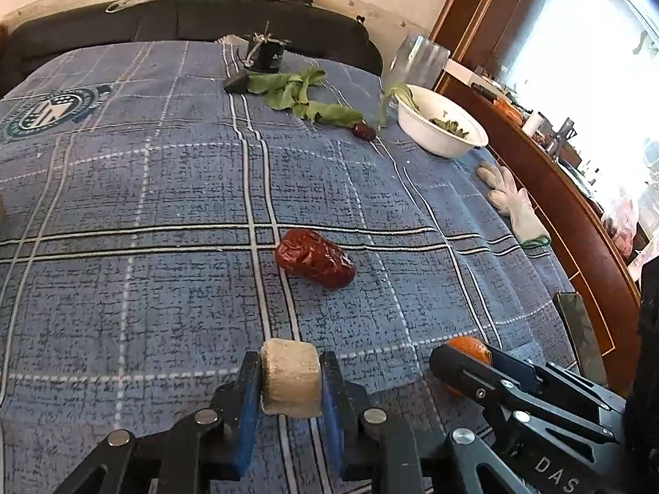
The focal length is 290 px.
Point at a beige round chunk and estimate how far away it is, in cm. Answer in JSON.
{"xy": [291, 362], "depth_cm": 11.2}
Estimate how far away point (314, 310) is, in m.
0.156
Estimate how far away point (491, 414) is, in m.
0.094
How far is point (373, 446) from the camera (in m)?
0.067
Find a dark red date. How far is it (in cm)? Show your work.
Pixel: (304, 253)
Edges: (280, 241), (353, 277)
Size in pixels = sqrt((353 - 280)^2 + (277 - 241)^2) = 81 px
Actual size: about 4.4 cm
Distance from the camera = focal length * actual size / size in pixels = 290 * 4.4 / 81 = 15.8 cm
